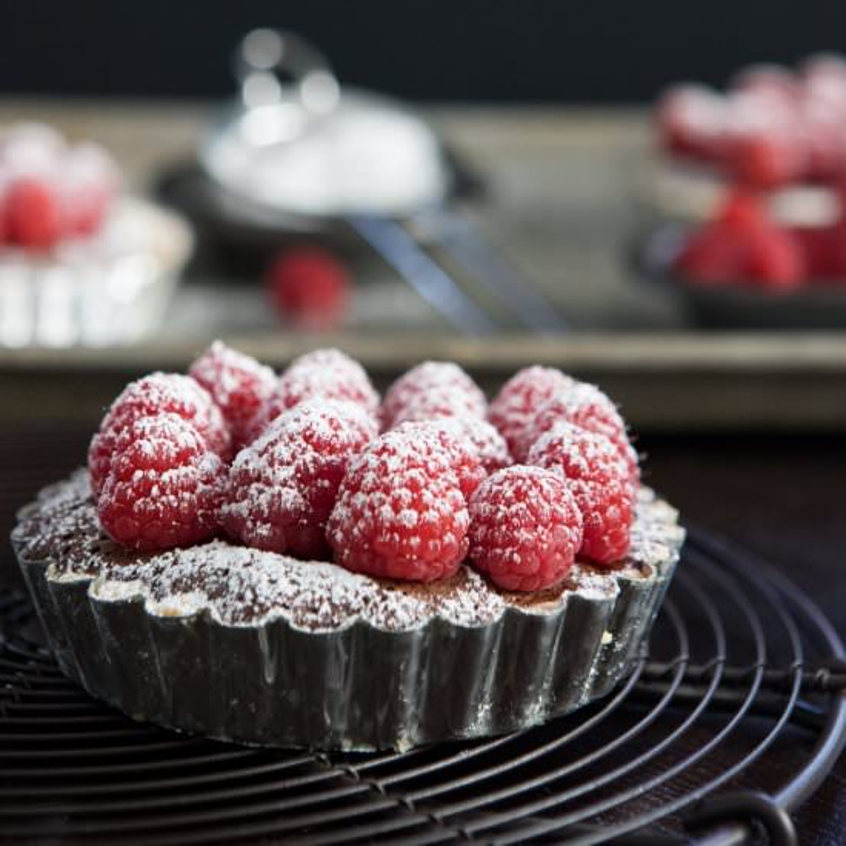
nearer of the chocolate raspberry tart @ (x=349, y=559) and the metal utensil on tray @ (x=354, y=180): the chocolate raspberry tart
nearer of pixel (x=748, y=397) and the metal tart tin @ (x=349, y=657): the metal tart tin @ (x=349, y=657)
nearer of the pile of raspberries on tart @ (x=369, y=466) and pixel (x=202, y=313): the pile of raspberries on tart @ (x=369, y=466)
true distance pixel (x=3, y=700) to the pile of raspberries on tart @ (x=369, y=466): 3 inches
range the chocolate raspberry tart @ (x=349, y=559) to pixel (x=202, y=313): 13 inches
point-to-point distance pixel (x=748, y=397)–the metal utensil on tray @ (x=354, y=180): 6 inches
